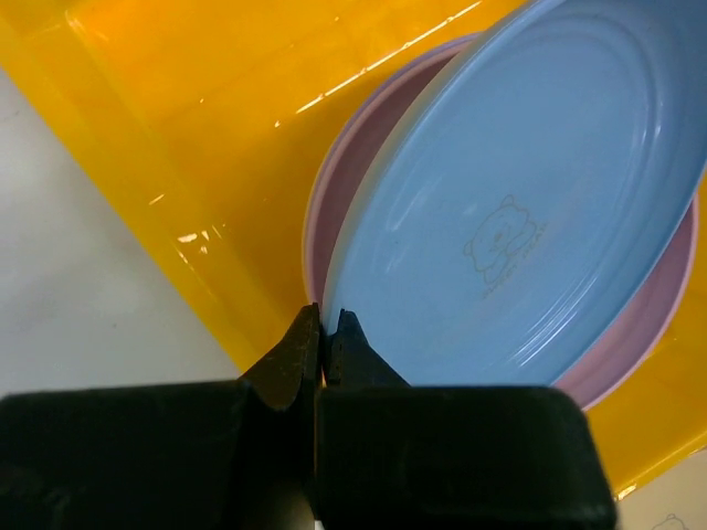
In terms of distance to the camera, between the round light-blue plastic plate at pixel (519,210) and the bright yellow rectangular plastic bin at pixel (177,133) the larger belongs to the bright yellow rectangular plastic bin.
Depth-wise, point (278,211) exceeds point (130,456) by 7.8 inches.
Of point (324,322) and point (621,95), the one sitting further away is point (621,95).
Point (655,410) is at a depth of 10.5 inches.
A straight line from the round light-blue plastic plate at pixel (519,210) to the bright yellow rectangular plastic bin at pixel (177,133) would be 6.5 inches long.
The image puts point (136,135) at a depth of 7.6 inches.
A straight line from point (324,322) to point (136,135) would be 5.4 inches long.
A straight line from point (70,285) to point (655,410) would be 13.7 inches long.
